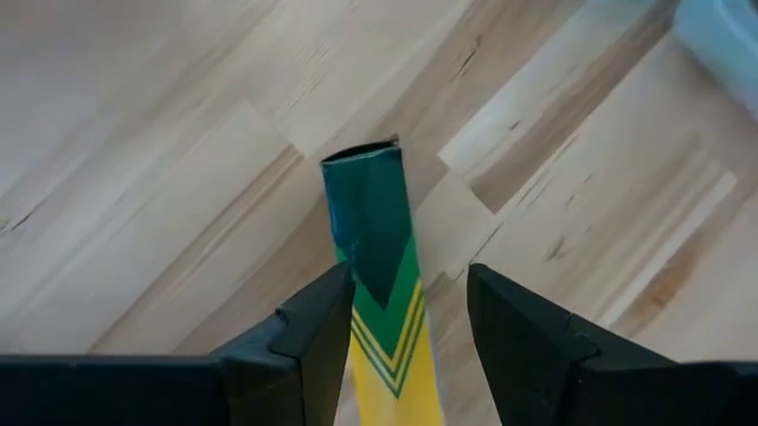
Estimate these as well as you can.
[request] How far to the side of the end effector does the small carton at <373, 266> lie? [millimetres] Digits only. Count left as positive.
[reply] +13
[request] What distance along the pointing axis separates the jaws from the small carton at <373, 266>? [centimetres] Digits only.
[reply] 3.9
